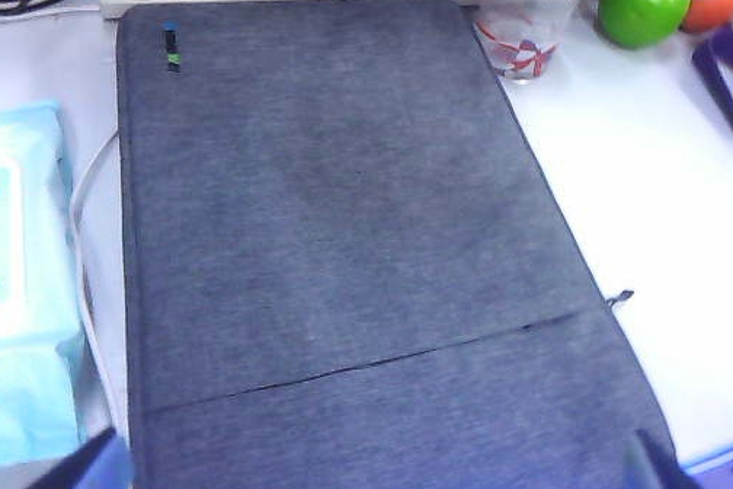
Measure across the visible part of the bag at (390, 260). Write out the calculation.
Real size: about 27.8 cm
Opposite edges: (125, 270), (580, 254)
Size in pixels = sqrt((580 - 125)^2 + (270 - 254)^2) = 455 px
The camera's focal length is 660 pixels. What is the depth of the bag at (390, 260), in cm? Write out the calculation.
Depth = focal length * real size / size in pixels = 660 * 27.8 / 455 = 40.3 cm
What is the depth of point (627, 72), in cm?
61.8
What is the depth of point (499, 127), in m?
0.499
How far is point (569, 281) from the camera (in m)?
0.425
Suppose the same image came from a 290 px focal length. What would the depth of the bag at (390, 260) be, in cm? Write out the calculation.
Depth = focal length * real size / size in pixels = 290 * 27.8 / 455 = 17.7 cm
